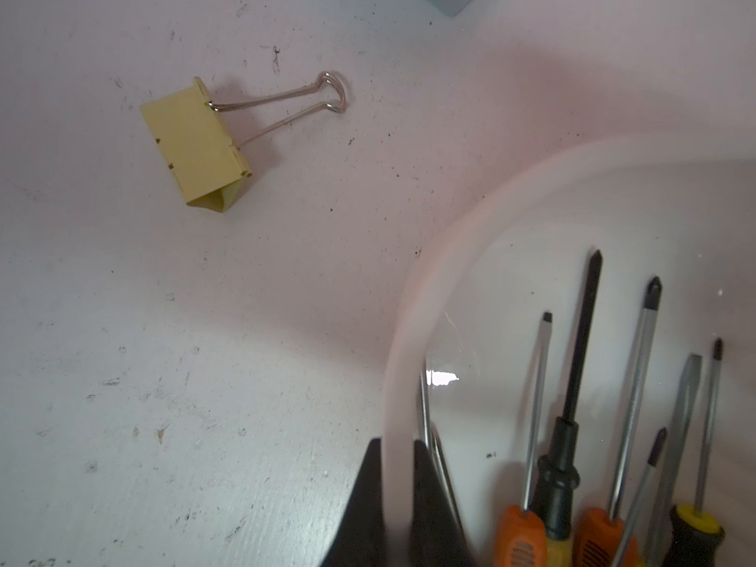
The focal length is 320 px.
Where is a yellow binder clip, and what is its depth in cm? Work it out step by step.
Location: (208, 164)
Edges: (168, 165), (337, 77)
Size in pixels = √((337 - 168)² + (165 - 77)²) = 191 px
Real size ≈ 9.8 cm
Distance from the camera = focal length × real size / size in pixels = 320 × 9.8 / 191 = 16.4 cm
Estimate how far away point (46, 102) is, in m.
0.171
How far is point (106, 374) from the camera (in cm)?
16.0
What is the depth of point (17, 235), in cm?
16.4
